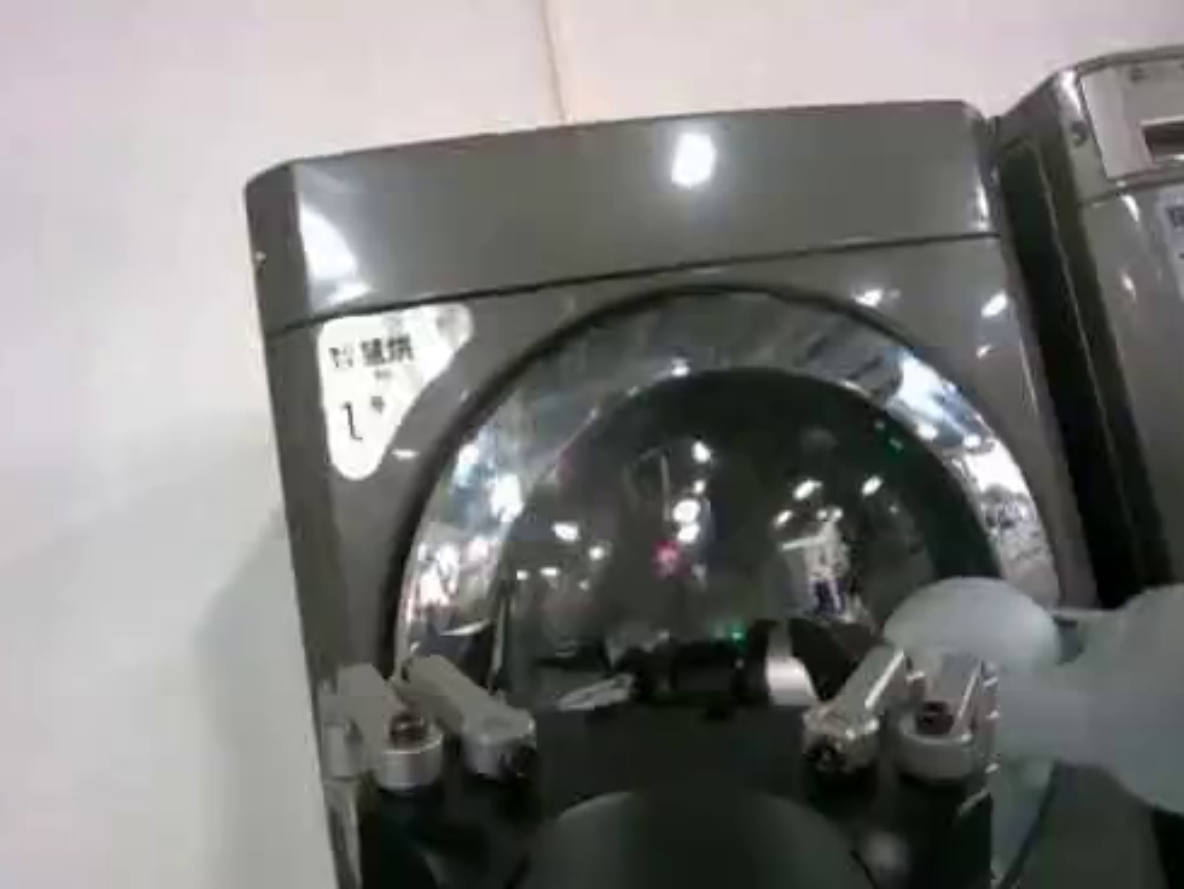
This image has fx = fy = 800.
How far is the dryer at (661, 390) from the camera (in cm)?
67.1
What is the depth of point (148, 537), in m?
1.23
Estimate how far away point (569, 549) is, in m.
0.61
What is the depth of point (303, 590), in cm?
60.6
